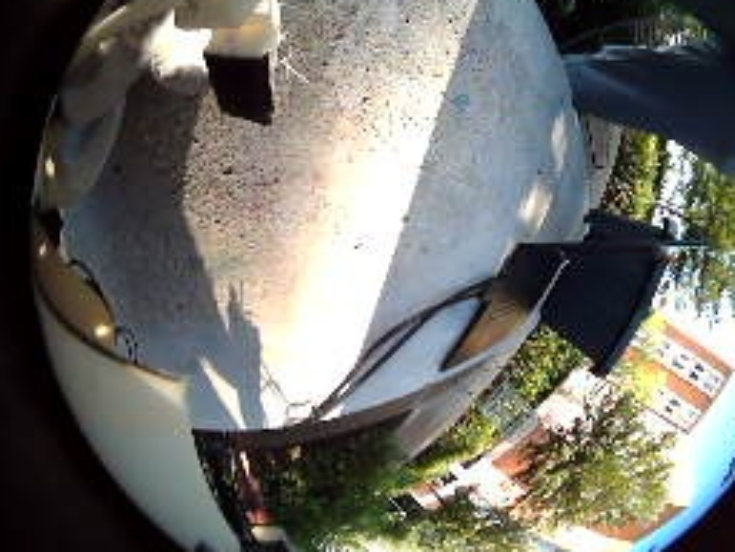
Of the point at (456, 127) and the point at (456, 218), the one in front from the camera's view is the point at (456, 127).
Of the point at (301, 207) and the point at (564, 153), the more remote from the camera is the point at (564, 153).
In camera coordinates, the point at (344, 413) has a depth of 299 millimeters.
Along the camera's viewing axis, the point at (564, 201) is 290 millimeters out.
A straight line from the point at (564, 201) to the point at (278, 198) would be 477 millimeters long.
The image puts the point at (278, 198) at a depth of 105 millimeters.
